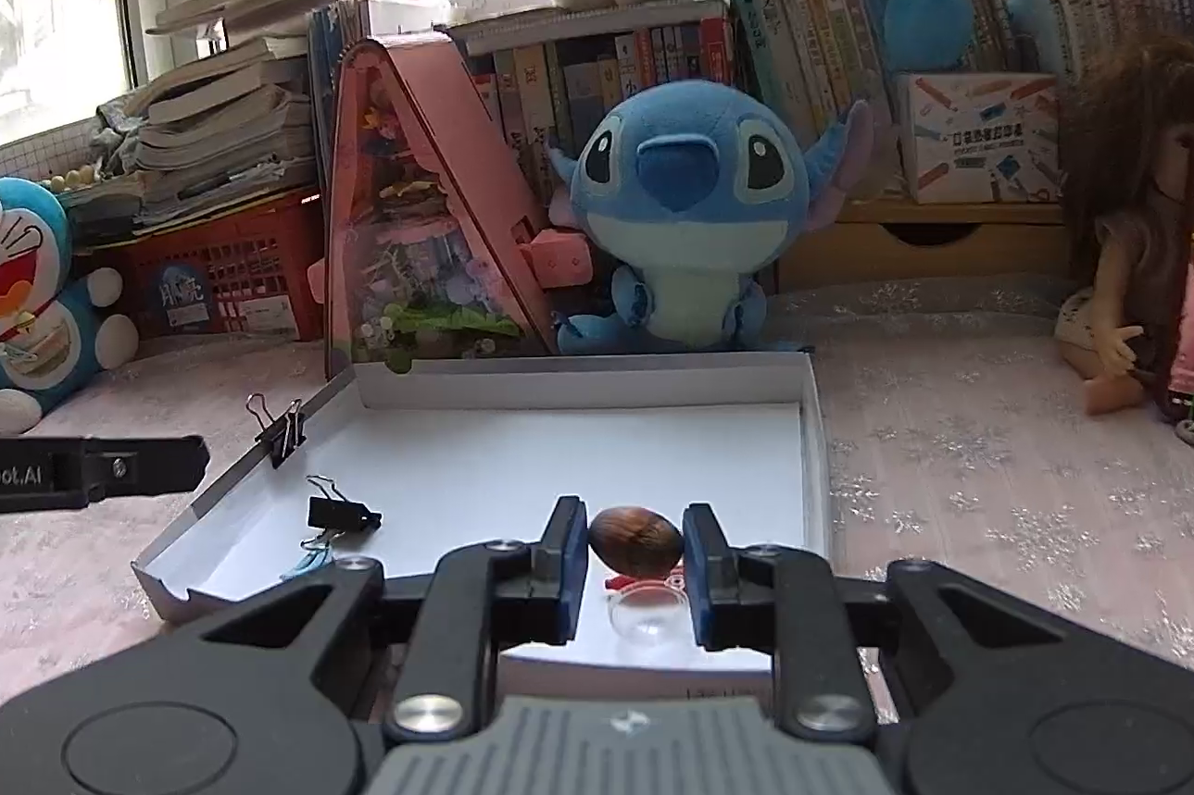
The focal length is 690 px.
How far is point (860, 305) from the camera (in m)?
0.482
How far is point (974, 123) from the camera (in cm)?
44.6
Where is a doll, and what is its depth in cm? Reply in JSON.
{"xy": [1168, 96], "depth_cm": 30.2}
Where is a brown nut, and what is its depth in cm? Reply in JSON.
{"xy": [638, 543], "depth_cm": 13.5}
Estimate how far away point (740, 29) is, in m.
0.483
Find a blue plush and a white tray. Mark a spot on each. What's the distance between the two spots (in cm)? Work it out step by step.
Blue plush: at (689, 184), depth ≈ 38.4 cm
White tray: at (463, 452), depth ≈ 39.1 cm
Difference across the image ≈ 20.1 cm
Depth difference = 39.1 − 38.4 = 0.7 cm
Distance = √(difference across the image² + depth difference²) = √(20.1² + 0.7²) = 20.1 cm
